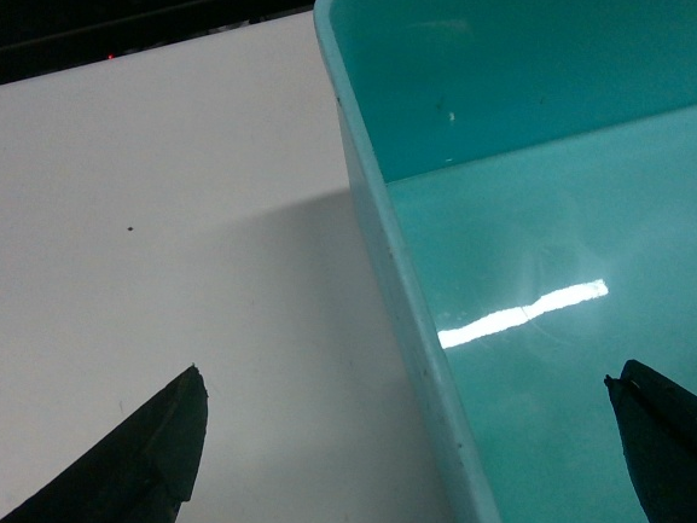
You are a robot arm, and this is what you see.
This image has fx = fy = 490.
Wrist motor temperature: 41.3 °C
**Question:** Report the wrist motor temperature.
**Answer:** 41.3 °C

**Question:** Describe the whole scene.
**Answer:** A teal, open-topped bin with a glossy inside sits on a plain white surface, and a bright streak of light reflects off its inner bottom. Two dark gripper fingers reach in from the lower corners, one over the white surface and one over the bin. A dark area with a tiny red light is at the top left.

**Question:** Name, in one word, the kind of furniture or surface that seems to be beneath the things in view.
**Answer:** Table

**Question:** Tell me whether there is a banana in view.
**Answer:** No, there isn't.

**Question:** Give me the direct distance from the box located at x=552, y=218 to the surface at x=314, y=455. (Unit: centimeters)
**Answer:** ~14.0 centimetres.

